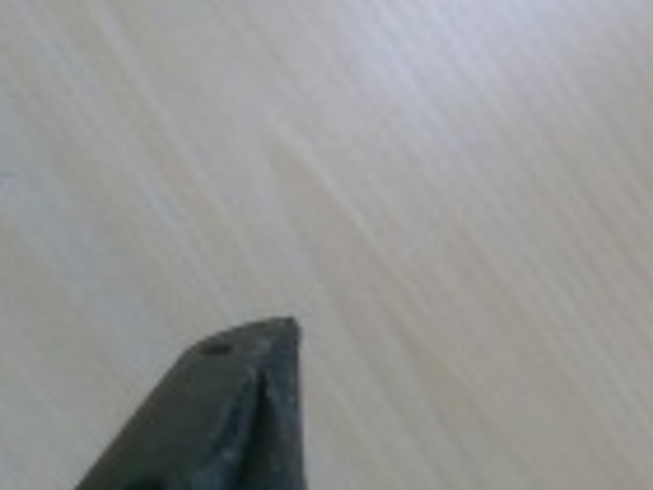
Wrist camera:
Checking: how far is the spot at (408, 151) from my camera right now?
Answer: About 269 mm.
How far back from the lens is the spot at (538, 422)?
Answer: About 260 mm.
What is the distance between the camera and the spot at (128, 268)?
Answer: About 206 mm.
Is the spot at (235, 221) at less than 370 mm from the camera? Yes or no?
Answer: Yes.
